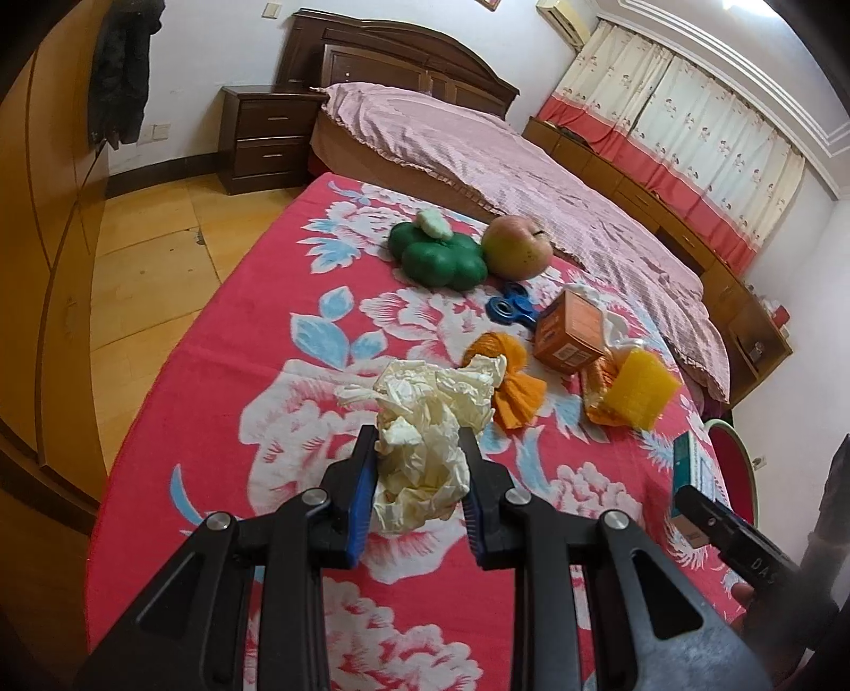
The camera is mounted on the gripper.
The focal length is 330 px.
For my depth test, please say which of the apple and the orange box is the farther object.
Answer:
apple
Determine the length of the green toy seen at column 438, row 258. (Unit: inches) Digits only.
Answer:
3.5
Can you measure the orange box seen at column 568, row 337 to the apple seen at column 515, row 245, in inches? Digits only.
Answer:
4.3
